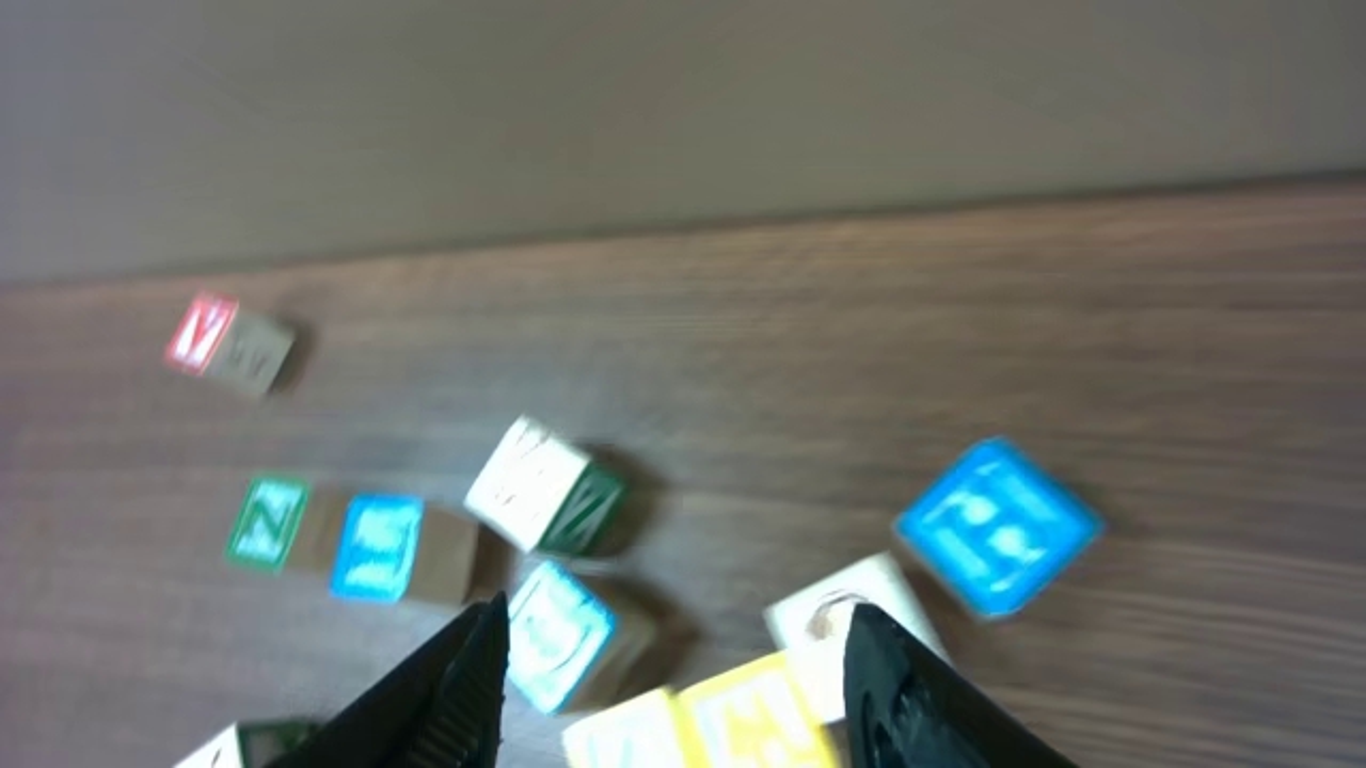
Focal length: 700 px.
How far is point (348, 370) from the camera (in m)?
0.29
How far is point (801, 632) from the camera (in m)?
0.17
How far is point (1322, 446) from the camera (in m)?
0.17
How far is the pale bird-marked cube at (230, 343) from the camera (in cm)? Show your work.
Actual size ≈ 3.1 cm
Opposite edges: (213, 378), (247, 311)
Size in the image = √((247 − 213)² + (378 − 311)²) = 75 px
Distance from the camera = focal length × actual size ÷ size in the image = 700 × 3.1 ÷ 75 = 28.9 cm
